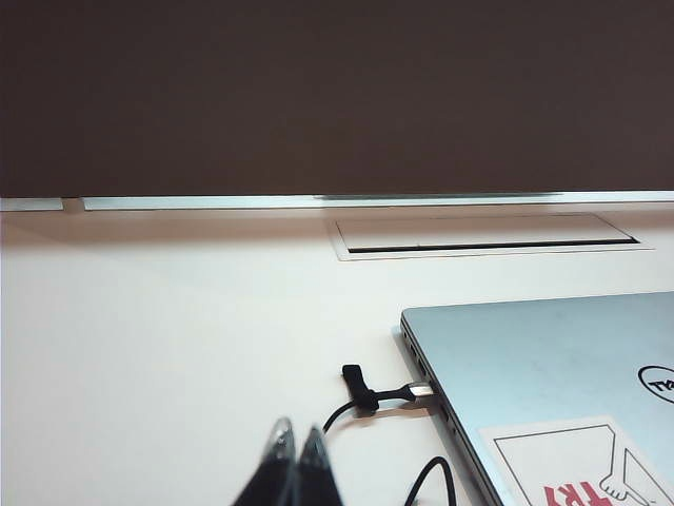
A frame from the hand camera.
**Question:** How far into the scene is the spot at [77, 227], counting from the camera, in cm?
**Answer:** 56.0 cm

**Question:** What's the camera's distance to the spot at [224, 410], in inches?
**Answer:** 12.6 in

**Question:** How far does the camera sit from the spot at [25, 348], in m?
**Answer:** 0.365 m

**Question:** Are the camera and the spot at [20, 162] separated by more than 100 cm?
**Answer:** no

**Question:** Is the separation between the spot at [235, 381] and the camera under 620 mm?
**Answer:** yes

